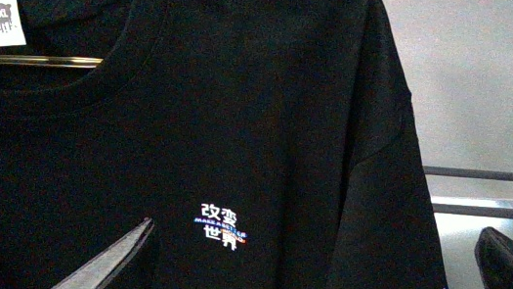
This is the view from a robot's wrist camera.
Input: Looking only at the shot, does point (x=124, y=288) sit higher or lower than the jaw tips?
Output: lower
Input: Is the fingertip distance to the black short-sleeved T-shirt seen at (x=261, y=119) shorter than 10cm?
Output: no
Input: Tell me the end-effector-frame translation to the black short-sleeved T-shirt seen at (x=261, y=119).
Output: 2.2cm left, then 4.0cm down, then 16.7cm forward
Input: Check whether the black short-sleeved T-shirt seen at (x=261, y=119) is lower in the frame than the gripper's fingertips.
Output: no
